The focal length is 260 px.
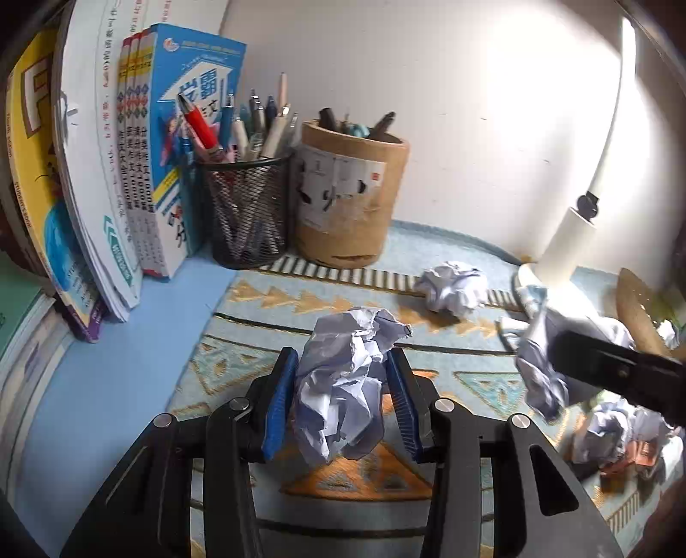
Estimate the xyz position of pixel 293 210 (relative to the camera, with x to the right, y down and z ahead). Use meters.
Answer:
(-0.044, -0.072, 0.239)

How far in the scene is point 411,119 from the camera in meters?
0.231

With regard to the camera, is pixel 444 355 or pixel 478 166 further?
pixel 478 166

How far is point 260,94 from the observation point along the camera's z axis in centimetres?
21.6

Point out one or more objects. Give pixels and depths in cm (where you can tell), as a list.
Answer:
- bamboo holder [347, 201]: 20.1 cm
- crumpled white paper ball [343, 381]: 8.3 cm
- patterned mat [266, 300]: 20.1 cm
- mesh pen cup [246, 206]

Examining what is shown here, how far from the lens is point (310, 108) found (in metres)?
0.230

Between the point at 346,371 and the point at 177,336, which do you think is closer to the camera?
the point at 346,371

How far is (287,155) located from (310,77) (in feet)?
0.357

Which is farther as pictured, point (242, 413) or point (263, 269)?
point (263, 269)

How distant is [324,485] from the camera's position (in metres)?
0.107

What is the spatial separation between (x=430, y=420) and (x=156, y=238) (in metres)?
0.214

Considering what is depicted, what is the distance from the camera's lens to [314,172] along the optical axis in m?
0.197

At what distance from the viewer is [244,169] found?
182 millimetres

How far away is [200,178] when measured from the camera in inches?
8.09

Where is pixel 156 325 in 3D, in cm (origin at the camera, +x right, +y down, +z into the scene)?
(-13.9, 3.0, 16.4)

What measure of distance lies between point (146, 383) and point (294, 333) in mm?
111

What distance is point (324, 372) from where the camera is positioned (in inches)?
3.39

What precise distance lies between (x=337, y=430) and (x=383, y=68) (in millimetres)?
299
